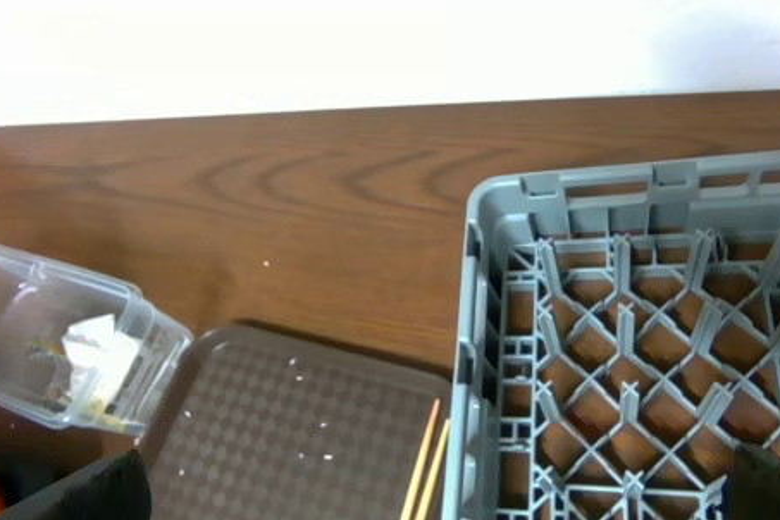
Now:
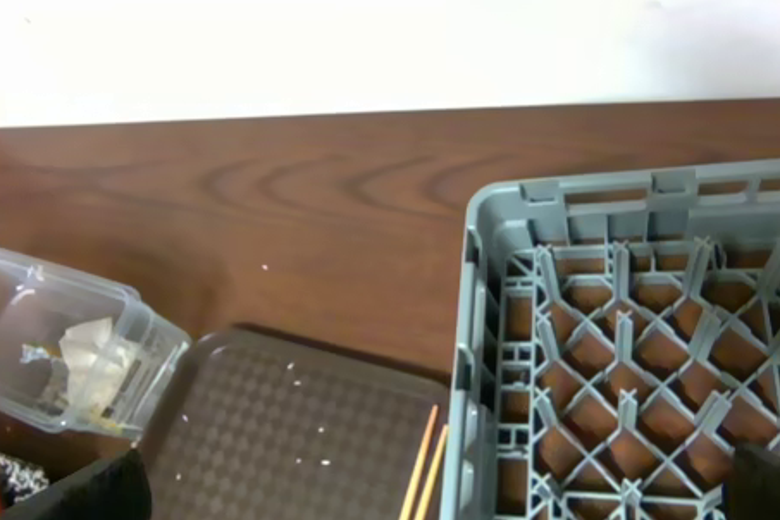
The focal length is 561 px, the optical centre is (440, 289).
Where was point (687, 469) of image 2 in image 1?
[689, 461]
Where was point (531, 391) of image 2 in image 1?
[532, 385]
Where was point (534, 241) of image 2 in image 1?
[535, 235]
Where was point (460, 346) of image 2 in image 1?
[462, 341]
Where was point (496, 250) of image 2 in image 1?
[497, 244]
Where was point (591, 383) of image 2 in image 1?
[593, 376]
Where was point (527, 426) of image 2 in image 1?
[529, 419]
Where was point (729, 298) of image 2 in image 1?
[730, 291]
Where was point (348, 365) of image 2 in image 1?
[350, 360]
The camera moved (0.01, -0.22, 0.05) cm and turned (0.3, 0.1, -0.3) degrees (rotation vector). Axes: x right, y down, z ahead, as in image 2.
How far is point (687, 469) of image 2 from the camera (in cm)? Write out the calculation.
Match in image 1: (689, 461)
Lens distortion: small
Corrected for the turn = (689, 461) rotated by (-0.3, -0.1, 0.3) degrees = (687, 465)
Parallax in y = 465 - 469 = -4 px, too small to triangulate
Depth by eye ≈ 39.0 cm
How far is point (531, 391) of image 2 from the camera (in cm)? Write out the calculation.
Match in image 1: (532, 385)
Lens distortion: small
Corrected for the turn = (532, 385) rotated by (-0.3, -0.1, 0.3) degrees = (531, 388)
Parallax in y = 388 - 391 = -3 px, too small to triangulate
Depth by eye ≈ 43.3 cm
